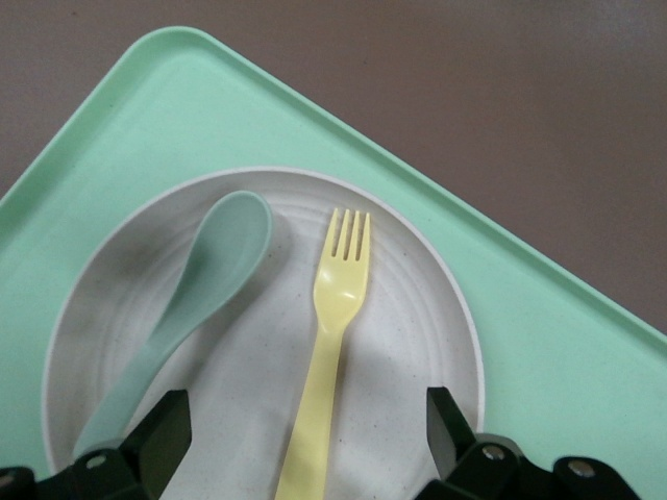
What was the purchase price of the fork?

The photo cannot tell.

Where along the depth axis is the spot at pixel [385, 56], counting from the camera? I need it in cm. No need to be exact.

23 centimeters

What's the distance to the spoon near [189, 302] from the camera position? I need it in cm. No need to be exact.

19 centimeters

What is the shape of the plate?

Round.

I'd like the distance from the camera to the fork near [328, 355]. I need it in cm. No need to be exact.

20 centimeters

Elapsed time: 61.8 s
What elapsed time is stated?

The stated elapsed time is 61.8 s.

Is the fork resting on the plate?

Yes, the fork is resting on the plate.

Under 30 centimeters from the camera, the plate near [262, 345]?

yes

